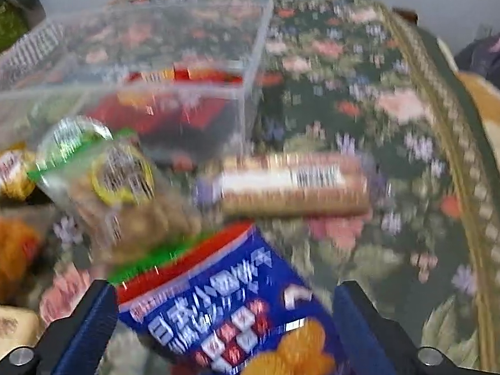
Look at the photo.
(1) Which direction should the biscuit roll be nudged, left or right, to bring it sideways toward the red packet located at (172, 103) in the picture?
Solution: left
(2) Seen from the camera, which direction should I sweep my arm to get from the biscuit roll over to the red packet located at (172, 103): right or left?
Solution: left
